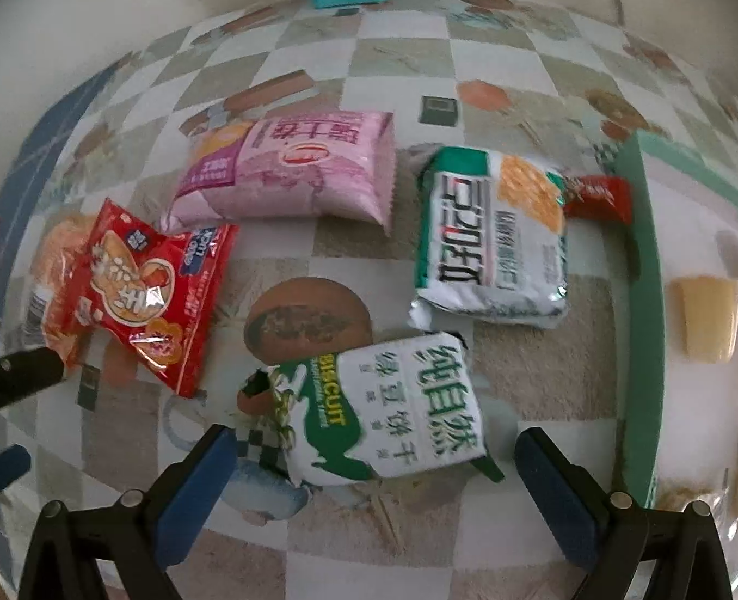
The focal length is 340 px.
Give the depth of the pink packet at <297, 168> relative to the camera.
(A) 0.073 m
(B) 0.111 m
B
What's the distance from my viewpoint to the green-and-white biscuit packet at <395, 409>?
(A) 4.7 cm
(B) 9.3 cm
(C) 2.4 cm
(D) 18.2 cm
B
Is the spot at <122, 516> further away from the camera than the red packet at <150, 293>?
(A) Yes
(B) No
B
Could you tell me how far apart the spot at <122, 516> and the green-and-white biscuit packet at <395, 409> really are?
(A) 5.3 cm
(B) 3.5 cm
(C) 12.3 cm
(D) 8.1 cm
D
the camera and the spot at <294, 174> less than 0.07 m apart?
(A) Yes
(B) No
B
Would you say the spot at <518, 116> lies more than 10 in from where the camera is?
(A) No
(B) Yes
A
